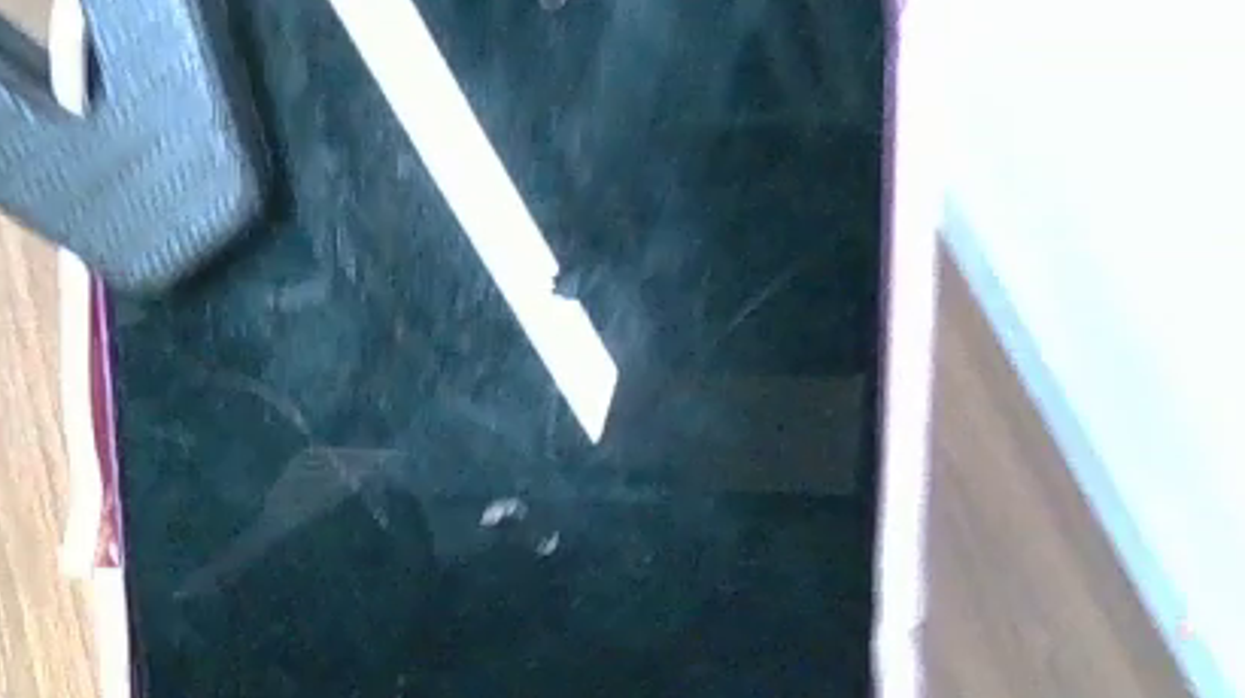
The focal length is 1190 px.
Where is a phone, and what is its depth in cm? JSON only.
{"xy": [517, 462], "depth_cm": 10.5}
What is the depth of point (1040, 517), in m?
0.47
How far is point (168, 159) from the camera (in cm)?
10.0
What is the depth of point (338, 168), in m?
0.10
